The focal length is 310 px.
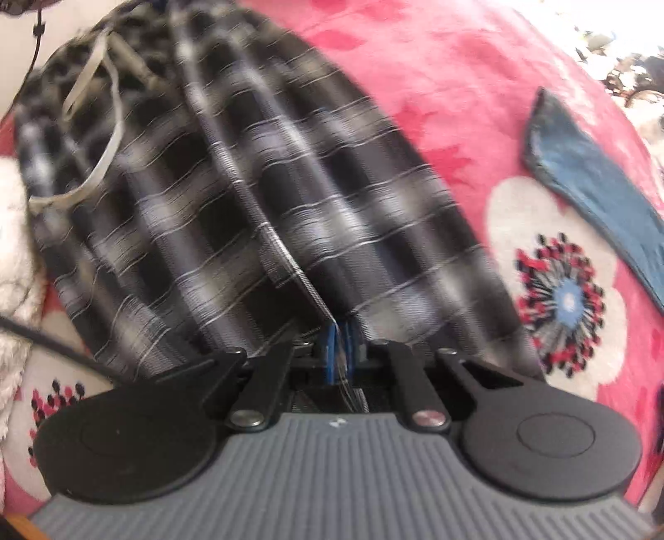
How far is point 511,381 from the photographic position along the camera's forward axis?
0.07 metres

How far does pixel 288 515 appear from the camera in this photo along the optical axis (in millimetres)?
37

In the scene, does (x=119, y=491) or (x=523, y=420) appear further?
(x=523, y=420)

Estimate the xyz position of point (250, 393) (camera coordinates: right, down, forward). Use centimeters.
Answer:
(-2.1, 2.8, 7.0)

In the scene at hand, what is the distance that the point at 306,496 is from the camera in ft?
0.13

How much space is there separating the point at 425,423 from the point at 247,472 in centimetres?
3.7

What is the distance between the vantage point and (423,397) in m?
0.07

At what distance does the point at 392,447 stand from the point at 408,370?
0.03 meters

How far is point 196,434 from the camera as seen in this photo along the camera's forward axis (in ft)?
0.17

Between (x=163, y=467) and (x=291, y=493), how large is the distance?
0.95 inches

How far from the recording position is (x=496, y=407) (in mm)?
60

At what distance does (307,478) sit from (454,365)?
0.06 metres

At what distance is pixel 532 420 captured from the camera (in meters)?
0.05

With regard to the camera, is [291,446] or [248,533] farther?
[291,446]

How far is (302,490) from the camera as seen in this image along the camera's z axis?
0.04 metres

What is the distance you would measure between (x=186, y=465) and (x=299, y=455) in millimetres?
21

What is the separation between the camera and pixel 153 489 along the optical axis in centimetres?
3.6

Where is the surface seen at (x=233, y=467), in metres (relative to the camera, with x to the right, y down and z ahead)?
(-0.019, 0.034, 0.046)

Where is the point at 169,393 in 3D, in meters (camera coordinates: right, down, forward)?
(-0.042, 0.028, 0.064)
